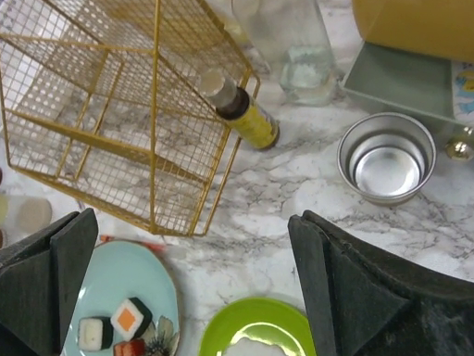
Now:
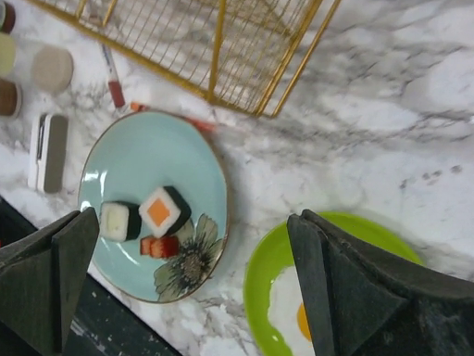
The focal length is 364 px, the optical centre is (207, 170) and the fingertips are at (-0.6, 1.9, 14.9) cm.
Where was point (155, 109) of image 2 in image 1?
[118, 239]
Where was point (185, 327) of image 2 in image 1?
out of view
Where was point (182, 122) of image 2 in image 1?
[140, 246]
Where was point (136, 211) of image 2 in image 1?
[108, 322]
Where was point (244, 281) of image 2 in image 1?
out of view
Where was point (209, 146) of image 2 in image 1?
[160, 261]
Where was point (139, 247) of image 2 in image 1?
[112, 354]
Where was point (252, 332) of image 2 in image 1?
out of view
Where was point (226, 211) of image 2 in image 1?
[178, 310]
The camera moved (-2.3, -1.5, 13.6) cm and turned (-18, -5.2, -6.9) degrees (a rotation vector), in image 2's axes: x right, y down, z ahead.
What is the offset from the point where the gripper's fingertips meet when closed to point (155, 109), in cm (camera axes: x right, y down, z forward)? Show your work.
Same point in image 1: (118, 239)
Lens distortion: small
With the camera's turn undone = (118, 239) rotated by (18, 5.2, 6.9) degrees = (152, 115)
Shift in y = 115 - 109 = 6 px, too small to triangulate
Depth by eye ≈ 37.8 cm
Right of the camera = (x - centre x) · depth / focal length = (155 - 207) · 37.8 / 364 = -5.4 cm
Down from the camera = (y - centre y) · depth / focal length = (109 - 170) · 37.8 / 364 = -6.3 cm
Offset = (right, down, depth) - fingertips = (-5.4, -6.3, 37.8) - (-0.6, 1.9, 14.9) = (-4.8, -8.2, 22.9) cm
Between the fingers? no
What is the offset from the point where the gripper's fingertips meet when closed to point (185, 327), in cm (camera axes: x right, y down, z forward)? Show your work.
Same point in image 1: out of view, so can't triangulate
Depth by eye ≈ 37.7 cm
Right of the camera = (x - centre x) · depth / focal length = (185 - 207) · 37.7 / 364 = -2.3 cm
Down from the camera = (y - centre y) · depth / focal length = (327 - 170) · 37.7 / 364 = 16.3 cm
Offset = (right, down, depth) - fingertips = (-2.3, 16.3, 37.7) - (-0.6, 1.9, 14.9) = (-1.7, 14.4, 22.8) cm
Between the fingers? no
